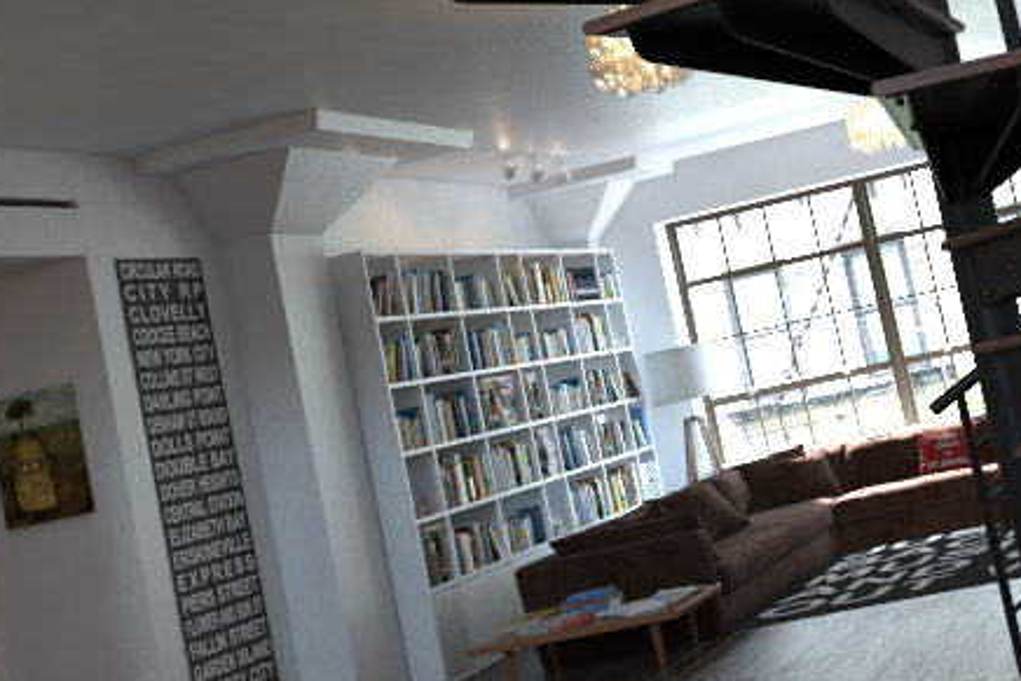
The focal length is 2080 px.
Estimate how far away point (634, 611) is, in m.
10.348
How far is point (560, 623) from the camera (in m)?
10.447
